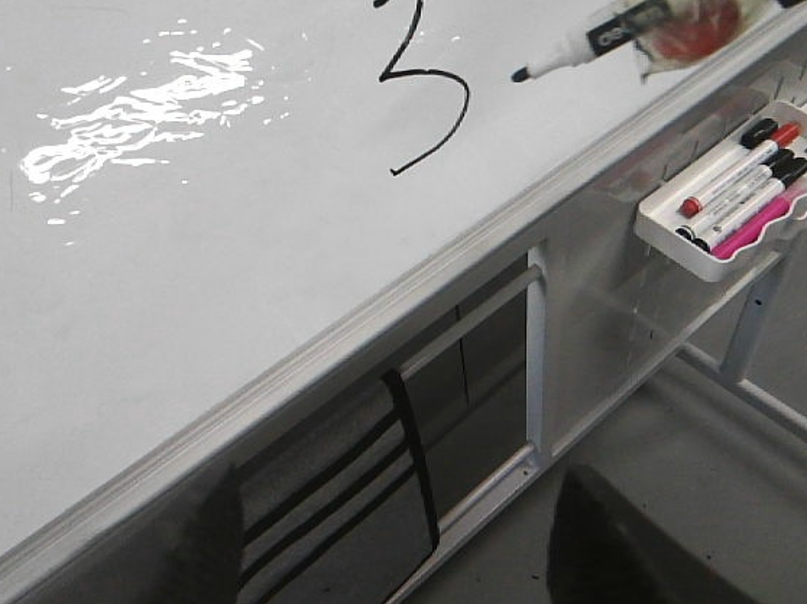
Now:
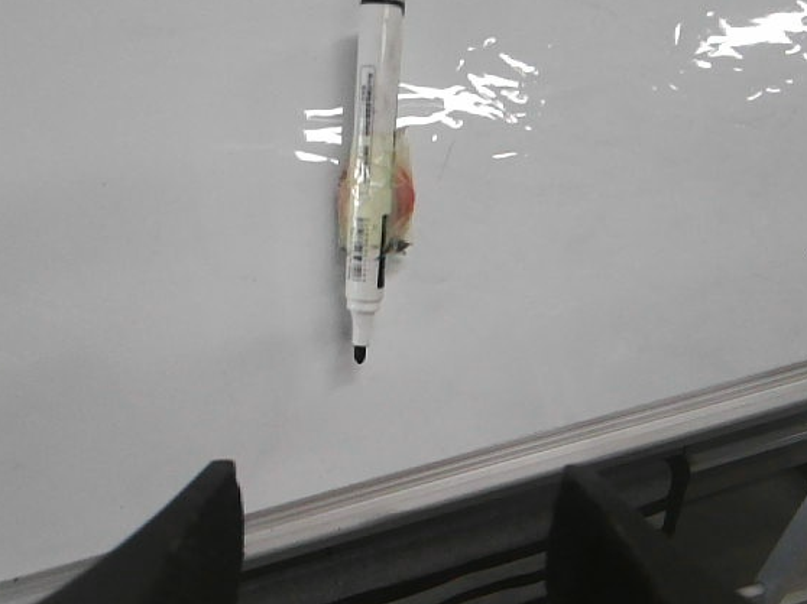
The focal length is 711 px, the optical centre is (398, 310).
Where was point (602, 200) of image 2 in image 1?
[188, 182]
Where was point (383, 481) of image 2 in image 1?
[80, 507]
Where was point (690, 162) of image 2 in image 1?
[256, 126]
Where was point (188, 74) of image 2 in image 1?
out of view
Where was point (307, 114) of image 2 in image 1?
out of view
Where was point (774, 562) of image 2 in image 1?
[530, 422]
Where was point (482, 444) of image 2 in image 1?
[166, 436]
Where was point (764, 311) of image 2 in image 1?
[374, 232]
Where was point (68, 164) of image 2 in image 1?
out of view
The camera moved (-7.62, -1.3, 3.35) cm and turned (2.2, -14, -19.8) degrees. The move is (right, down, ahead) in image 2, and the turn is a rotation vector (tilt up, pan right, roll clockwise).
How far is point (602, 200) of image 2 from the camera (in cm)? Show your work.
In image 1: (188, 182)
Lens distortion: small
Without the rotation = (188, 182) rotated by (-2.2, 14, 19.8) degrees = (413, 182)
Parallax in x = 413 − 602 = -189 px
Pixels from centre = 413 − 398 = 15 px
Depth = (focal length × move right − pixels from centre × move ahead) ÷ parallax = (711 × (-7.62) − 15 × 3.35) ÷ (-189) = (-5417.82 − 50.25) ÷ (-189) = -5468.07 ÷ (-189) = 28.9 cm
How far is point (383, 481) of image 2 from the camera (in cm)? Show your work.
In image 1: (80, 507)
Lens distortion: small
Without the rotation = (80, 507) rotated by (-2.2, 14, 19.8) degrees = (219, 436)
Parallax in x = 219 − 383 = -164 px
Pixels from centre = 219 − 398 = -179 px
Depth = (focal length × move right − pixels from centre × move ahead) ÷ parallax = (711 × (-7.62) − (-179) × 3.35) ÷ (-164) = (-5417.82 − (-599.65)) ÷ (-164) = -4818.17 ÷ (-164) = 29.4 cm
